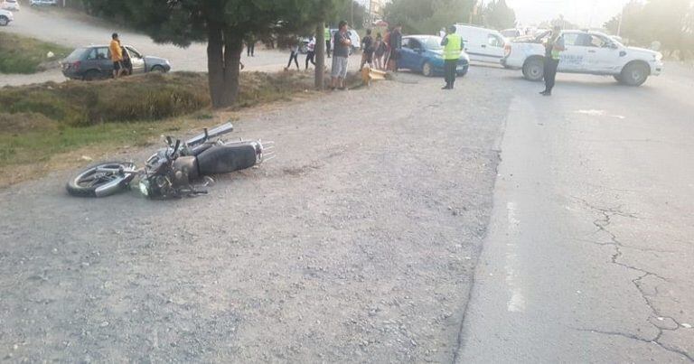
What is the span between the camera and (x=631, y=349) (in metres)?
3.75

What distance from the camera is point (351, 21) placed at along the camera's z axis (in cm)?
5222

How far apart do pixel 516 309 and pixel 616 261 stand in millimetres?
1457

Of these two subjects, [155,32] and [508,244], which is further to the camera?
[155,32]

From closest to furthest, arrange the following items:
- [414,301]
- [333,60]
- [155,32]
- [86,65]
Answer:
[414,301]
[155,32]
[333,60]
[86,65]

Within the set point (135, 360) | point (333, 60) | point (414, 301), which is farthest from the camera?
point (333, 60)

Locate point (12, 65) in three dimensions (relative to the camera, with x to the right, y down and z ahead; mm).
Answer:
(-15538, -5410, 27969)

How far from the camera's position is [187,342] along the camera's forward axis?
366 centimetres

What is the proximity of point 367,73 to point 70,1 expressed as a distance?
5113cm

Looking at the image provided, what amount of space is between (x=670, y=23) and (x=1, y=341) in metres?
60.1

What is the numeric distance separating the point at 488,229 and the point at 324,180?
90.0 inches

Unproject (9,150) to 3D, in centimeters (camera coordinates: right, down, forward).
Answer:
(-537, -50, 959)

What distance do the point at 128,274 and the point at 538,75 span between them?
19.5 meters

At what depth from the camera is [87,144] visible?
9719 mm

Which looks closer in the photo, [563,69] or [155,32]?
[155,32]

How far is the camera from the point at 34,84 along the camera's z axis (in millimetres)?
17516

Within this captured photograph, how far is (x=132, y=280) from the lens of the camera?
176 inches

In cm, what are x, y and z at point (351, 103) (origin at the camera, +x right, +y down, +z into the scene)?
(9, -183, 1405)

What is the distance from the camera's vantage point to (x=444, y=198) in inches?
262

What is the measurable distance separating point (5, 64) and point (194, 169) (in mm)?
26320

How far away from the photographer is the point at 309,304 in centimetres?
420

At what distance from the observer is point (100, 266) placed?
15.4 feet

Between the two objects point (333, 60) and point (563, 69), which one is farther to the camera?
point (563, 69)
